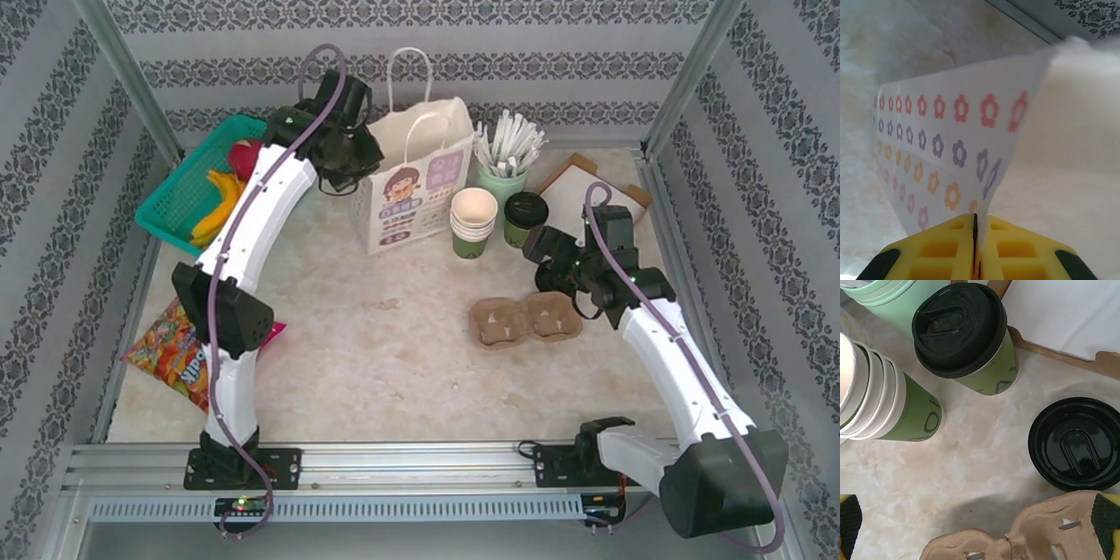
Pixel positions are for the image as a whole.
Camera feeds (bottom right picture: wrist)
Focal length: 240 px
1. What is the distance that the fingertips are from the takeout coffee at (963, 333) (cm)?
14.2 cm
